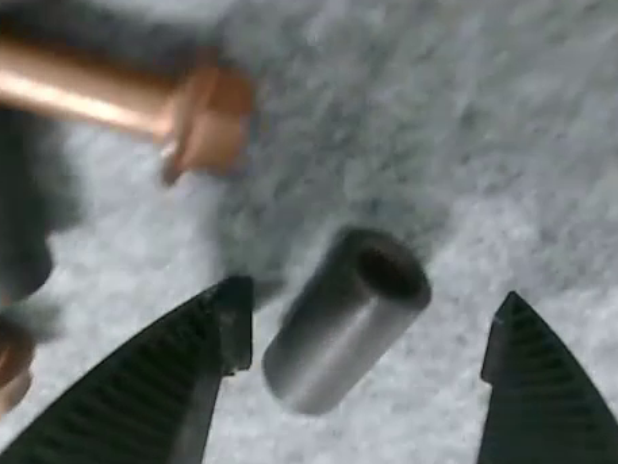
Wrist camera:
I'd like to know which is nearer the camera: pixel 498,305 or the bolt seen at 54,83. The bolt seen at 54,83.
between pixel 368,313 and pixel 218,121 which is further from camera Pixel 368,313.
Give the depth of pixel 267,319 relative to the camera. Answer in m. 0.12 m.
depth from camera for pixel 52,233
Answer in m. 0.11 m.
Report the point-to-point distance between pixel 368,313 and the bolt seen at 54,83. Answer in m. 0.06 m.
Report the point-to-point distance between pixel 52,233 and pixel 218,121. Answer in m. 0.05 m.
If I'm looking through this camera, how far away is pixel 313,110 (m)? 0.09 m.
